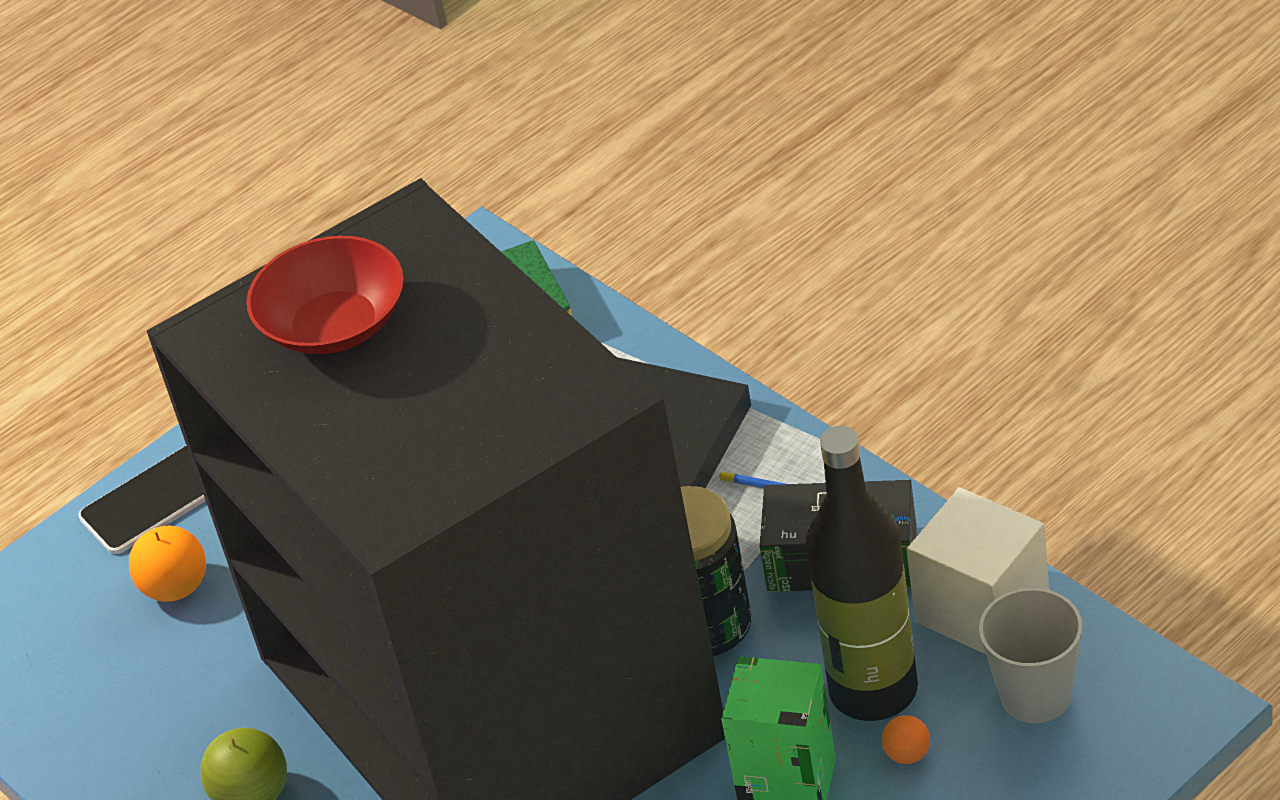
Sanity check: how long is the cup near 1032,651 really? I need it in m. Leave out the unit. 0.11
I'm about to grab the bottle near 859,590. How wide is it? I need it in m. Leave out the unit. 0.07
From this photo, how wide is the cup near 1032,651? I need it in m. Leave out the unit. 0.07
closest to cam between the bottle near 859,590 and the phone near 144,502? bottle
